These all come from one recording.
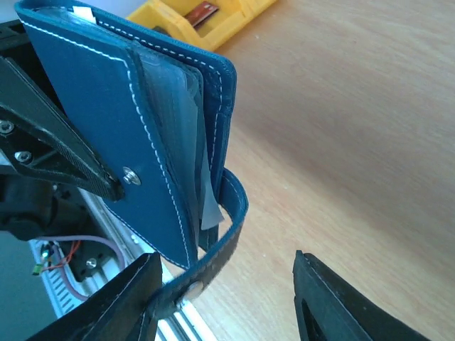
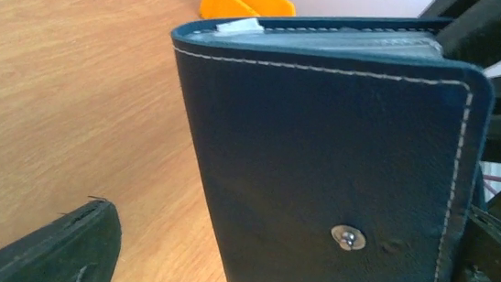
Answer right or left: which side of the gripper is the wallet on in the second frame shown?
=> Right
